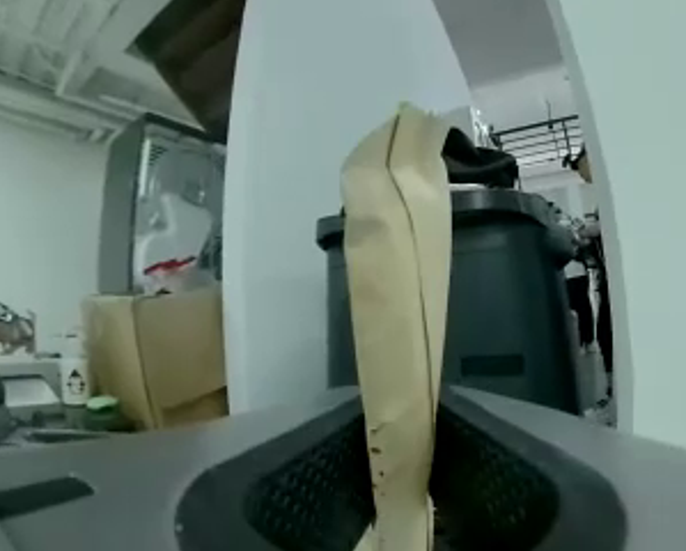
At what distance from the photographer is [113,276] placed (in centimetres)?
154.1

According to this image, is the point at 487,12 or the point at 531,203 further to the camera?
the point at 487,12

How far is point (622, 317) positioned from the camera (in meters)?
0.222

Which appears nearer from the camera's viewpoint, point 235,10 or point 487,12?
point 235,10

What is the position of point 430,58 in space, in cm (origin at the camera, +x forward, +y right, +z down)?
(208.3, 57.6, -152.9)

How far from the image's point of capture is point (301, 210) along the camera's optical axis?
3.339 ft

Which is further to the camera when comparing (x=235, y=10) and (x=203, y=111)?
(x=203, y=111)

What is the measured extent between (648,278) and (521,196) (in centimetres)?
39.4

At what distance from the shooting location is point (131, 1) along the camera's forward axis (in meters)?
1.393

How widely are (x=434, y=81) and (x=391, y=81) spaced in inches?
30.89

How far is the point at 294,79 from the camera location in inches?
39.36

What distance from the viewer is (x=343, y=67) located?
120.7cm

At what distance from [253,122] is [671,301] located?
0.947 m

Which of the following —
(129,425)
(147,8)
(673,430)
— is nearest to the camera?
(673,430)

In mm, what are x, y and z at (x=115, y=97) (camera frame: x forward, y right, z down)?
(2246, -1770, -1235)

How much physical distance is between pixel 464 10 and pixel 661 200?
499.9cm

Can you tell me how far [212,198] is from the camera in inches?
68.15

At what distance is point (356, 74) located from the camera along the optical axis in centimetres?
129.2

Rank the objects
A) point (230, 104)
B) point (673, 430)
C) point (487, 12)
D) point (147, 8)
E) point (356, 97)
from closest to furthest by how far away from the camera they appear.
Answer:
point (673, 430)
point (356, 97)
point (147, 8)
point (230, 104)
point (487, 12)

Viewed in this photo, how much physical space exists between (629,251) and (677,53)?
0.181 metres

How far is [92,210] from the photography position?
277.4cm

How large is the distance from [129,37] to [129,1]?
0.314m

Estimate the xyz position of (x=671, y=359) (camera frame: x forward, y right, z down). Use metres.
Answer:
(0.192, 0.239, 0.076)
